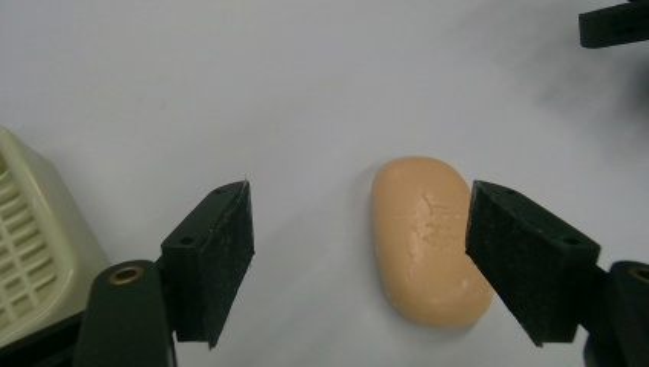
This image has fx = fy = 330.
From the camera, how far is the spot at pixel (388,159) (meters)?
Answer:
Around 0.209 m
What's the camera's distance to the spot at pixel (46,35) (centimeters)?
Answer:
Around 25.2 cm
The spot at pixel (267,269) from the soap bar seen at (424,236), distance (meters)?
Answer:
Around 0.080 m
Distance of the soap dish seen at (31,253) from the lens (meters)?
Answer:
Around 0.150 m
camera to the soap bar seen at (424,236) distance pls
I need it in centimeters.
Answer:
Around 15.7 cm
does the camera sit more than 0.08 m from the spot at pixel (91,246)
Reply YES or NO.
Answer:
YES
